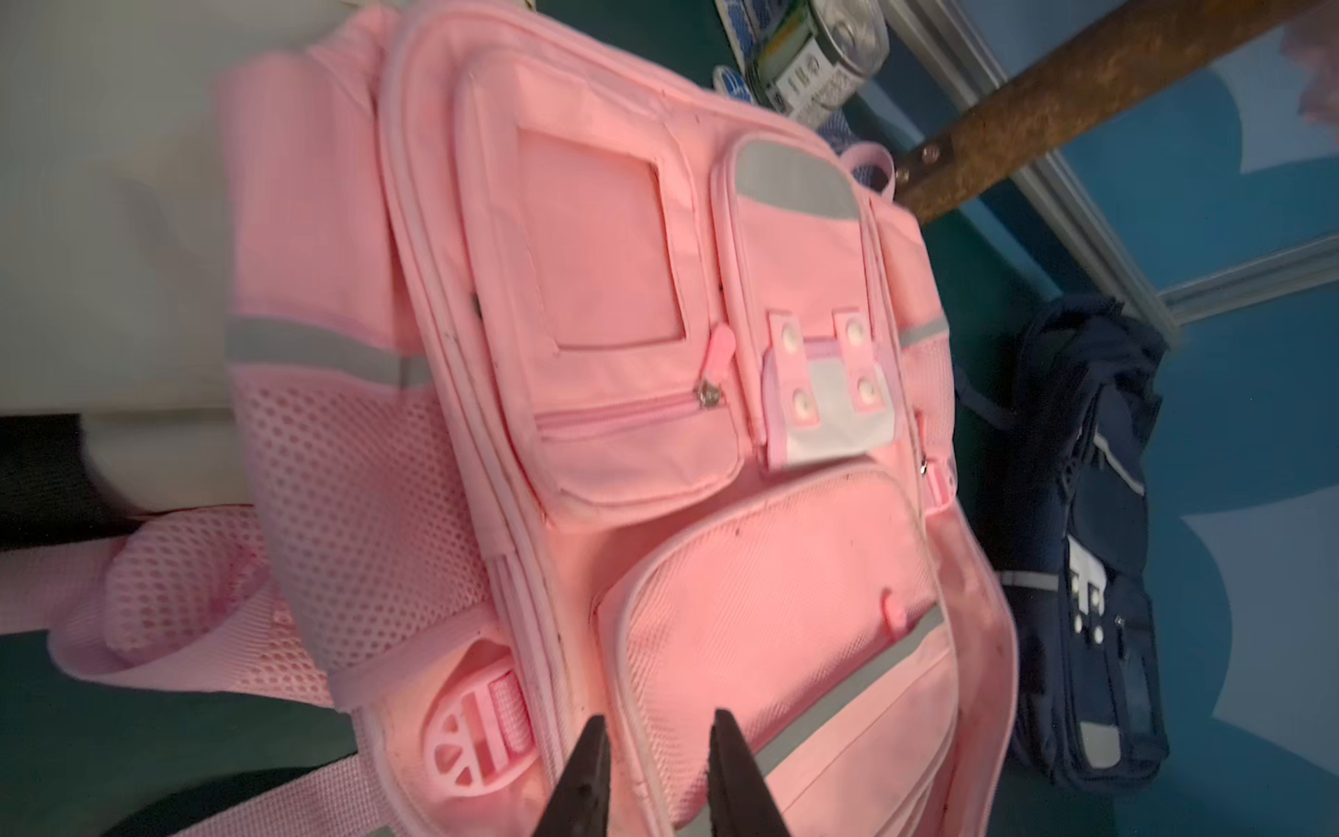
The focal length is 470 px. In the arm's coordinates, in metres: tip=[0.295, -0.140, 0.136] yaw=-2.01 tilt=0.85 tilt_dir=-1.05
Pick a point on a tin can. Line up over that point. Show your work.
Tin can: at (825, 47)
Going straight down, the gripper lands at: (567, 655)
Offset right in the picture ≈ 0.151 m
Offset up in the picture ≈ 0.300 m
Picture right, in the arm's axes = (cos(yaw), sin(yaw)) = (cos(-2.01), sin(-2.01)) = (-0.425, -0.905)
Picture up, in the arm's axes = (-sin(yaw), cos(yaw)) = (0.905, -0.425)
Move = offset right * picture right + offset up * picture up = 0.151 * (-0.425, -0.905) + 0.300 * (0.905, -0.425) = (0.207, -0.264) m
Target = tip + move = (0.295, -0.140) + (0.207, -0.264) = (0.502, -0.404) m
Distance to move = sqrt(0.207^2 + (-0.264)^2) = 0.335 m
Lined up before the move (within 0.02 m)? 0.335 >= 0.02, so no
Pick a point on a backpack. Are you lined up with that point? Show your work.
Backpack: at (1067, 507)
Going straight down, the gripper lands at: (567, 655)
Offset right in the picture ≈ 0.433 m
Offset up in the picture ≈ 0.057 m
Picture right, in the arm's axes = (cos(yaw), sin(yaw)) = (cos(-2.01), sin(-2.01)) = (-0.425, -0.905)
Picture up, in the arm's axes = (-sin(yaw), cos(yaw)) = (0.905, -0.425)
Move = offset right * picture right + offset up * picture up = 0.433 * (-0.425, -0.905) + 0.057 * (0.905, -0.425) = (-0.132, -0.416) m
Target = tip + move = (0.295, -0.140) + (-0.132, -0.416) = (0.163, -0.556) m
Distance to move = sqrt((-0.132)^2 + (-0.416)^2) = 0.436 m
Lined up (within 0.02 m)? 0.436 >= 0.02, so no
